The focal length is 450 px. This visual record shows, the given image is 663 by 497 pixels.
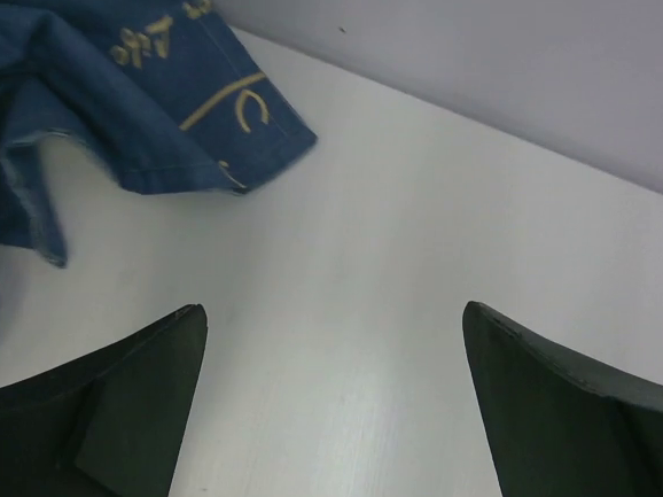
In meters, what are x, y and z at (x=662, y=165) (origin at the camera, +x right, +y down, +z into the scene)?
(0.354, -0.088, 0.477)

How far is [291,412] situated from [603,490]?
1.135 feet

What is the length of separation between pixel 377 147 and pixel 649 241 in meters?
0.348

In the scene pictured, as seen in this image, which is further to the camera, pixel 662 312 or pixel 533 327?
pixel 662 312

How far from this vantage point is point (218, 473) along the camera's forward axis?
37.1 cm

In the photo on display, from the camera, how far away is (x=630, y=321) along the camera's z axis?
0.501m

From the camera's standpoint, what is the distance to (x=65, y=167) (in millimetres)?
358

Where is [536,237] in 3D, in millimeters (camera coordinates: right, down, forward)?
(217, -12, 474)

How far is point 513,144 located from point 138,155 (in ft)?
1.205

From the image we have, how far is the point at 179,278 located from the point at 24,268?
0.116 m

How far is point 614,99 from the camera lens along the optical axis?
1.260 feet

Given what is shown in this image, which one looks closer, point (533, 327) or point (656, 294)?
point (533, 327)

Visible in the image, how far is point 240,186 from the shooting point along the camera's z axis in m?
0.370

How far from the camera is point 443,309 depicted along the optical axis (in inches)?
17.23

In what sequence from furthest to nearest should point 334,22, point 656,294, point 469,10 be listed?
point 656,294 > point 334,22 > point 469,10

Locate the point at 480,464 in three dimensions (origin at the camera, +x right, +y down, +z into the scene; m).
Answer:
(0.147, 0.213, 0.436)

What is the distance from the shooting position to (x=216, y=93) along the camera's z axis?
386 mm

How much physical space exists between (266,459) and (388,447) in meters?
0.113

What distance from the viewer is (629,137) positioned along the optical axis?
0.440 m

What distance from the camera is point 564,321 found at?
477mm

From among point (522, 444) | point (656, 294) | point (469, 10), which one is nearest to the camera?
point (522, 444)

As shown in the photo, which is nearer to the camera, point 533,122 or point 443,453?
point 443,453

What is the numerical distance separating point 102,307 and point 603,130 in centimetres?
48.7
